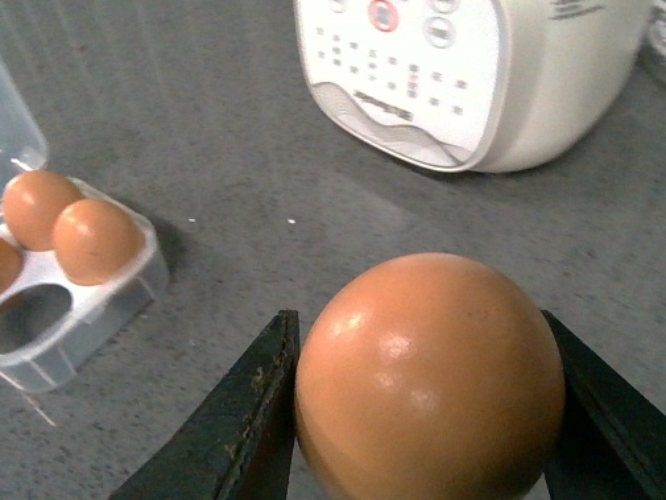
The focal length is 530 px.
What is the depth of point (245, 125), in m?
0.421
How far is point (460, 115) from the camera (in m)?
0.292
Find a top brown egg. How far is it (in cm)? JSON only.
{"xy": [37, 194], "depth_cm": 28.2}
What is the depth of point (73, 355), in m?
0.261
